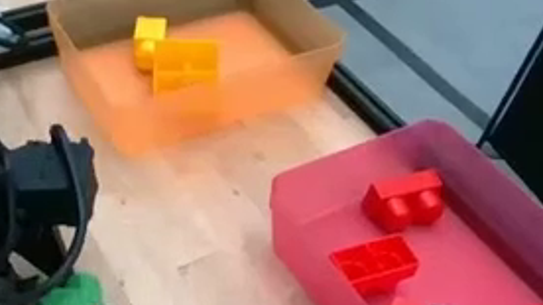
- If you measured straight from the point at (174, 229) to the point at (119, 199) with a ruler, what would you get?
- 5.9 cm
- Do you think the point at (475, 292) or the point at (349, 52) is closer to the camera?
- The point at (475, 292)
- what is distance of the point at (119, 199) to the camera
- 55.0 cm
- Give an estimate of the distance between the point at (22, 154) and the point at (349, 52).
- 192.9 cm
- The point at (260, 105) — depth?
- 64.2 cm
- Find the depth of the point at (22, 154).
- 39.1 cm
